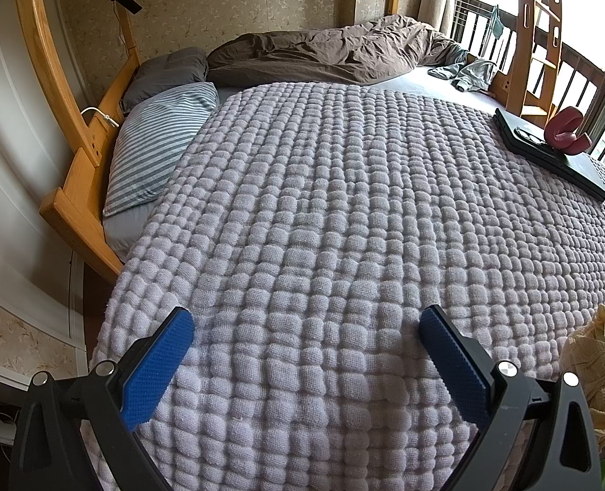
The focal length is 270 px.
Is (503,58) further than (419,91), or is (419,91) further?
(503,58)

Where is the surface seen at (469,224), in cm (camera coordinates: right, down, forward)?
(9.7, -1.2, 13.7)

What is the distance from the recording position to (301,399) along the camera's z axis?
0.093 metres

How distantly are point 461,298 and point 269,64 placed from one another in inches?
48.51

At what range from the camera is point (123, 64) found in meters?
1.188

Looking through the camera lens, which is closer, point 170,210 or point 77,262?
point 170,210

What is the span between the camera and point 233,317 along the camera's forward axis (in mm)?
111

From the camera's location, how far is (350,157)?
6.57 inches

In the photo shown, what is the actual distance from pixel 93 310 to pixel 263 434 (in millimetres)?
1268

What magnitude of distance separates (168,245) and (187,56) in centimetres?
152.2

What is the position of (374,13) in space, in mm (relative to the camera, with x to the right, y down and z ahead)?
(549, -1785, 1472)

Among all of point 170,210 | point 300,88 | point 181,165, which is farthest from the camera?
point 300,88

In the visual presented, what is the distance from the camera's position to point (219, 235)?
0.443ft

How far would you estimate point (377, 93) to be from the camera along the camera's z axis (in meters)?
0.222

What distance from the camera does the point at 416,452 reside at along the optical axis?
3.04 inches

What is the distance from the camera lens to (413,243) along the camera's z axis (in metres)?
0.131

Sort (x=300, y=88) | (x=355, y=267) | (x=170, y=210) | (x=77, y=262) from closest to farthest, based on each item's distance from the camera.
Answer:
1. (x=355, y=267)
2. (x=170, y=210)
3. (x=300, y=88)
4. (x=77, y=262)

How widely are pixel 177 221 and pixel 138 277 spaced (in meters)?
0.039

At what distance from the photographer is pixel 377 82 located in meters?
1.091

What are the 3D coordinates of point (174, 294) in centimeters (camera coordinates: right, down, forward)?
(-6.0, 2.3, 11.7)

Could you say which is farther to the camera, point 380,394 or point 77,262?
point 77,262

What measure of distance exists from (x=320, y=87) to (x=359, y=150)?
0.109m

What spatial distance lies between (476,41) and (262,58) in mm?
1831
